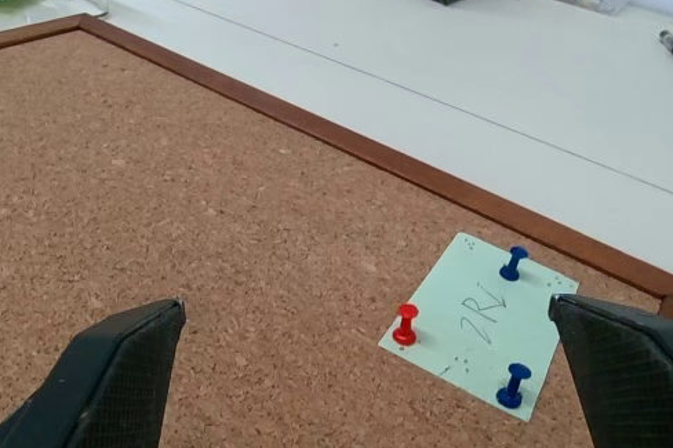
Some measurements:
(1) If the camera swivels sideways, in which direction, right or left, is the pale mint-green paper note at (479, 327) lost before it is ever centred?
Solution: left
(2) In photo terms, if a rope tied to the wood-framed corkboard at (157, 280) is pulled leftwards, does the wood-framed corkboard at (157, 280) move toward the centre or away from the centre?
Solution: away from the centre
